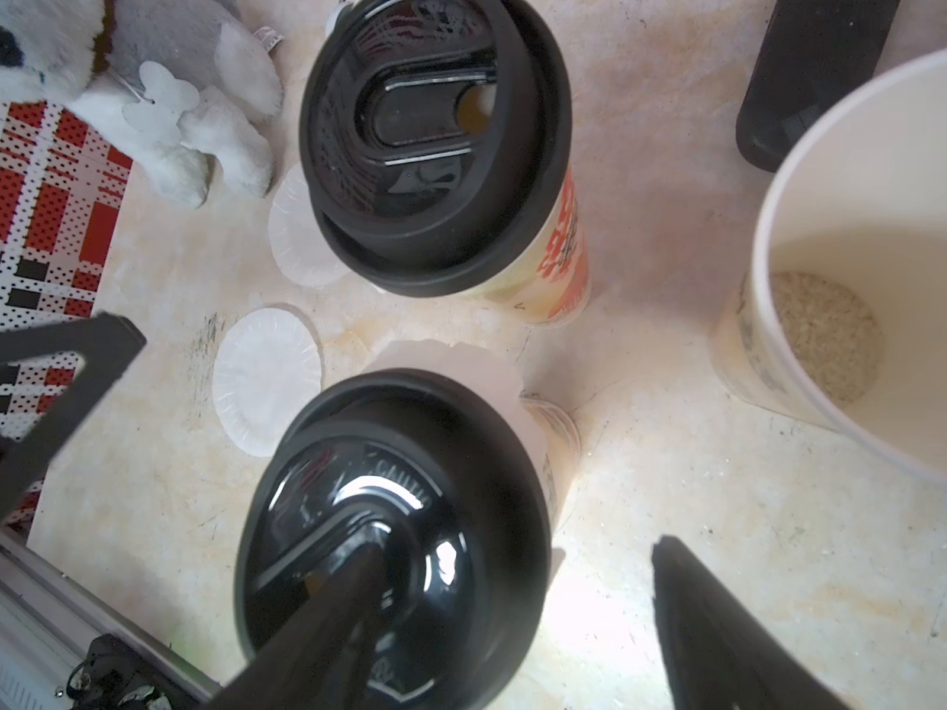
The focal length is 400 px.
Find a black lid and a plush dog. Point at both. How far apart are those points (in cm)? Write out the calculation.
Black lid: at (400, 467), depth ≈ 9.6 cm
Plush dog: at (65, 52), depth ≈ 25.5 cm
Offset across the image ≈ 33.1 cm
Depth offset = 25.5 - 9.6 = 15.9 cm
Total distance = √(offset across the image² + depth offset²) = √(33.1² + 15.9²) = 36.7 cm
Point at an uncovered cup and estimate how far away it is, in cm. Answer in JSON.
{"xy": [921, 203], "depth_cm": 12.3}
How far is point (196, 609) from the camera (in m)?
0.35
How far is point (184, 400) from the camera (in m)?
0.38
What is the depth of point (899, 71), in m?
0.09
